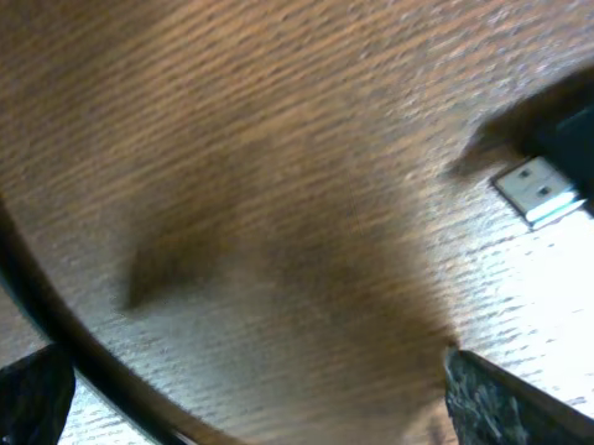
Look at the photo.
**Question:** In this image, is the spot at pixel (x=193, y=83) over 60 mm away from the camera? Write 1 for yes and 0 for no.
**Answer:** 1

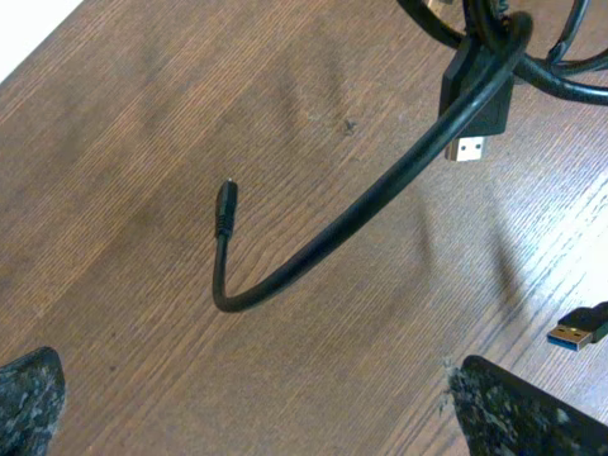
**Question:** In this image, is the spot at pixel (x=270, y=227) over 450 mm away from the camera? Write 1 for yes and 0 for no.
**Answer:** 0

